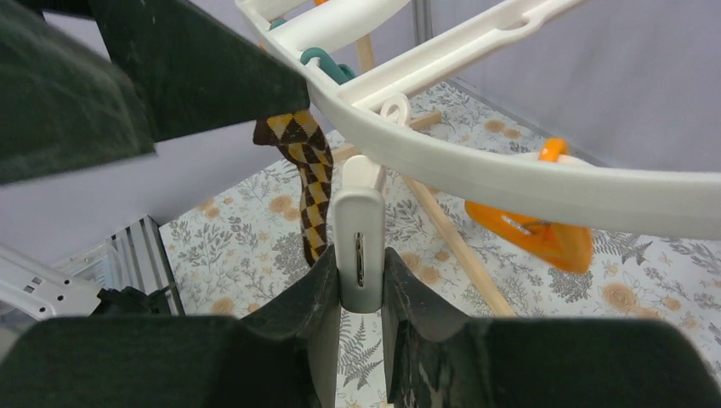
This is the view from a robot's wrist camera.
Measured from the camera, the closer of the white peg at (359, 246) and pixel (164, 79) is the white peg at (359, 246).
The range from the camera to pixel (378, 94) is 12.0 cm.
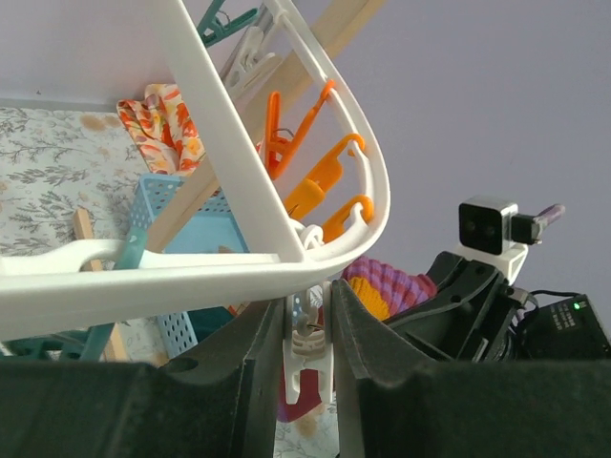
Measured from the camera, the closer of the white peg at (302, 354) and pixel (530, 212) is the white peg at (302, 354).
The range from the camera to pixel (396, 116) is 74.7 cm.
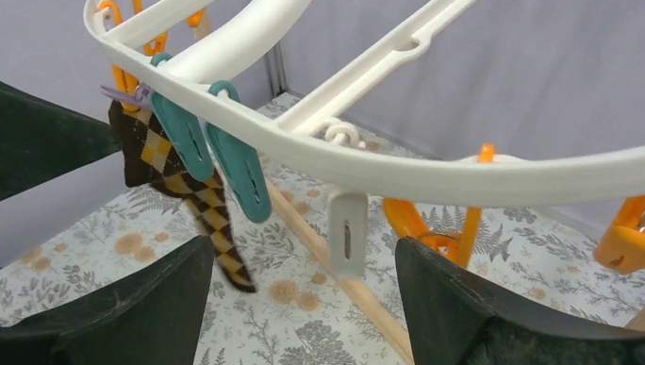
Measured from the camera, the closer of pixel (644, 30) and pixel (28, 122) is pixel (28, 122).
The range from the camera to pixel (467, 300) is 8.7 cm.
